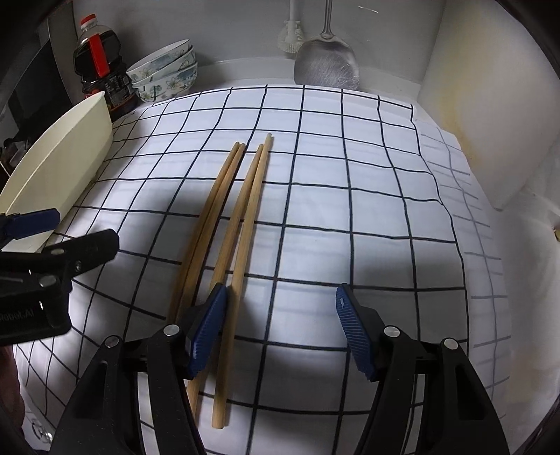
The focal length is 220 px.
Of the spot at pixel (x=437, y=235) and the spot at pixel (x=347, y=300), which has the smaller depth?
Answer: The spot at pixel (x=347, y=300).
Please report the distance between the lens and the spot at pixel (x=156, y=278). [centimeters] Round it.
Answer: Approximately 13 cm.
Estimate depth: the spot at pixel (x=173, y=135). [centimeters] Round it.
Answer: Approximately 21 cm.
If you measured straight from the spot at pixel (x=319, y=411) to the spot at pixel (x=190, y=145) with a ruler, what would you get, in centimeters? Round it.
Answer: Approximately 25 cm.
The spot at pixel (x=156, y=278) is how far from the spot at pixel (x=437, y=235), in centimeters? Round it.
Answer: Approximately 21 cm.
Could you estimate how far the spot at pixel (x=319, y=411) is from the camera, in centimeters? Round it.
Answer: Approximately 9 cm.
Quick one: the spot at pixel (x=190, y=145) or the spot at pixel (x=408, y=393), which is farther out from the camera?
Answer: The spot at pixel (x=190, y=145).
